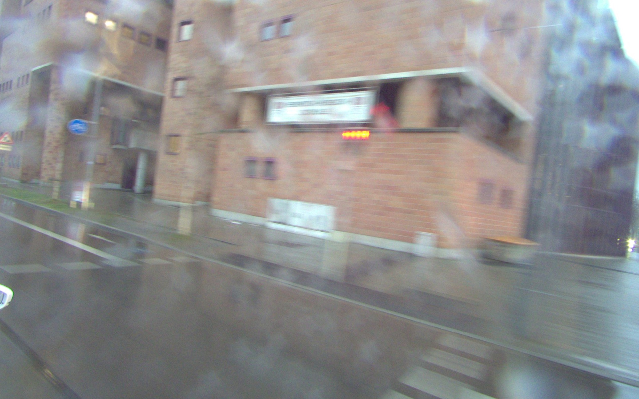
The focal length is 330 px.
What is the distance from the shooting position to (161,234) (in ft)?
34.6

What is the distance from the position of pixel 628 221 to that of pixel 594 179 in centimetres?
582

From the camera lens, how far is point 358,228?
43.5 feet

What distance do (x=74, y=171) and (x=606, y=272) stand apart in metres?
36.9

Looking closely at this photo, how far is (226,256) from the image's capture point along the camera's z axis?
830 cm

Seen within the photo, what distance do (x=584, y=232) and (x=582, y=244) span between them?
0.67 metres

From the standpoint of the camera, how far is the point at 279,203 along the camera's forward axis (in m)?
14.9

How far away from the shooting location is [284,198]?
15257 millimetres

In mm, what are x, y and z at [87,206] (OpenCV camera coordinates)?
(-10125, -76, 14264)

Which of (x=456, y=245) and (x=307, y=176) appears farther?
(x=307, y=176)

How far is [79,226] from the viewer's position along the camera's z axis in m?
14.1

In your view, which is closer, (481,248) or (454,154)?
(454,154)

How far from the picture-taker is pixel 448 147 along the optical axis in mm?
11639

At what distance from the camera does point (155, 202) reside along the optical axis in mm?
20711

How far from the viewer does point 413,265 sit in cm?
973

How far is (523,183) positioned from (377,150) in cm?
843

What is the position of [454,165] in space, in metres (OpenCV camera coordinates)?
(4.70, -1.45, 11.53)

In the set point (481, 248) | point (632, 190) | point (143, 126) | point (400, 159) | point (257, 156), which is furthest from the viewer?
point (143, 126)

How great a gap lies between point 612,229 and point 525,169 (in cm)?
903

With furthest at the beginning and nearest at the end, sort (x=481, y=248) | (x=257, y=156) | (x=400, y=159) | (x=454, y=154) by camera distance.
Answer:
1. (x=257, y=156)
2. (x=481, y=248)
3. (x=400, y=159)
4. (x=454, y=154)

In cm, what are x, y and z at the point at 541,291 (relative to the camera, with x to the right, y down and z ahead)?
(318, 115, 473)

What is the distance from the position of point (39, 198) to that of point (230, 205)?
10344mm
